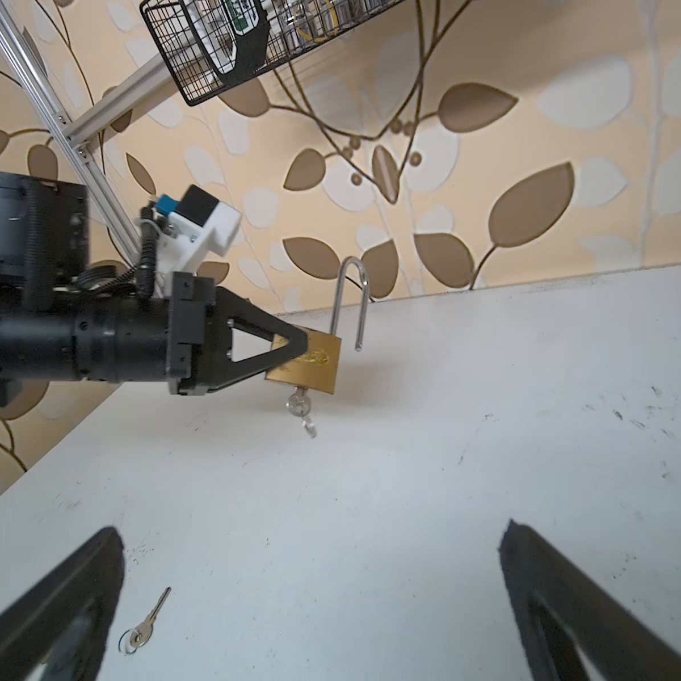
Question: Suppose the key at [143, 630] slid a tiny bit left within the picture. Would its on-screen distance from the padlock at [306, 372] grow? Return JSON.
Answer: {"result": "yes"}

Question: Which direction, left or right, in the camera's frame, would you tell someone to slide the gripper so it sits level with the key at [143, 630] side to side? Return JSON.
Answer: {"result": "left"}

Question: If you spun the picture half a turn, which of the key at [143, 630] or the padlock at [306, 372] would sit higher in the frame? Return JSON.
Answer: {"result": "the key"}

